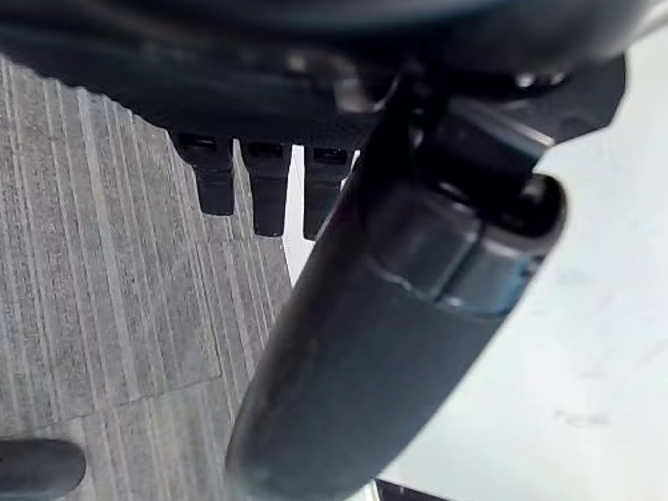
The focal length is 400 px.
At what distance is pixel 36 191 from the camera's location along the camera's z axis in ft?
1.944

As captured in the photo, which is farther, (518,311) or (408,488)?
(408,488)

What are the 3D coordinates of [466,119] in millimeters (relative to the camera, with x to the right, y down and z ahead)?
(16, -16, 49)

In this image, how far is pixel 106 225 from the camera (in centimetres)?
62.9

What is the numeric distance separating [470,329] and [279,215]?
0.131 metres

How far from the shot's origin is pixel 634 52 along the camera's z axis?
0.288 m

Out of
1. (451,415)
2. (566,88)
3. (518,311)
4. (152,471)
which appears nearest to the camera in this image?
(566,88)

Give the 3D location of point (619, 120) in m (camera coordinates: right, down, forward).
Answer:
(0.217, -0.099, 0.305)

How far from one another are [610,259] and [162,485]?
24.53 inches

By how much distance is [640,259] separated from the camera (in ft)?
1.003

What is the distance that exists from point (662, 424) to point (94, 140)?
0.779 metres

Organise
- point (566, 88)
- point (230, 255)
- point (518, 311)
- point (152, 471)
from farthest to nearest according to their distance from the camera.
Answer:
point (230, 255) → point (152, 471) → point (518, 311) → point (566, 88)

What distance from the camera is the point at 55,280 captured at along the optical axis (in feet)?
1.906

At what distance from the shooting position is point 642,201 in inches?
11.79

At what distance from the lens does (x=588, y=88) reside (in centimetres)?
5.0

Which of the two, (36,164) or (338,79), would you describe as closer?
(338,79)

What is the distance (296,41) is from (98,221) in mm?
679

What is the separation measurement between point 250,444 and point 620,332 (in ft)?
1.169

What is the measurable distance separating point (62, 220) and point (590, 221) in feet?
2.185

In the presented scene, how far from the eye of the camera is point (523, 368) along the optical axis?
40.2 cm

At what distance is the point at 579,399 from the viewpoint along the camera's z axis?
1.185 ft

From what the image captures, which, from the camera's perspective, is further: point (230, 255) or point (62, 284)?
point (230, 255)

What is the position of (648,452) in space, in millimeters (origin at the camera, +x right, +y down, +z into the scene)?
(251, 161, 321)
